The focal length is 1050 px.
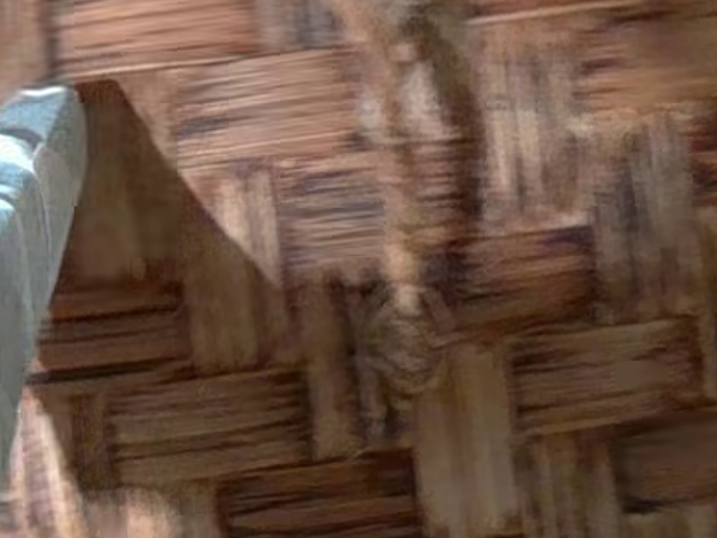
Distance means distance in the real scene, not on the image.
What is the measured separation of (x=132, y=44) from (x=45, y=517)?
6.3cm

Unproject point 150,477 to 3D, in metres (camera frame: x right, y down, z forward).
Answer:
(-0.027, 0.027, 0.140)

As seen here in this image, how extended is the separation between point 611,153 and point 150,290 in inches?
2.43

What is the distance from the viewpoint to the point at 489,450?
138 mm

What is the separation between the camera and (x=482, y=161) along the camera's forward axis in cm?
13.2

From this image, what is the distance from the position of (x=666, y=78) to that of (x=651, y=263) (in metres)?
0.02

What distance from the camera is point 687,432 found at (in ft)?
0.45

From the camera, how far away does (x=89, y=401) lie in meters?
0.14

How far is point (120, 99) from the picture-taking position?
133mm

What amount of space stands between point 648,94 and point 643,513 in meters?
0.06

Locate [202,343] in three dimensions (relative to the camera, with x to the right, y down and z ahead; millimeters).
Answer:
(-20, 9, 136)

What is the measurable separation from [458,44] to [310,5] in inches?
0.77

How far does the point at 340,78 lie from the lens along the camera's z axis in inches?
5.18

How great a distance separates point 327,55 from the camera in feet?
0.43

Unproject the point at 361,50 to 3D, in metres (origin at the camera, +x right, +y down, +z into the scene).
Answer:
(0.000, -0.028, 0.131)

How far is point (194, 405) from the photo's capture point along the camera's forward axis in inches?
5.42

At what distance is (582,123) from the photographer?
0.431 ft

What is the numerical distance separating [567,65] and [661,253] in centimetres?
2.7
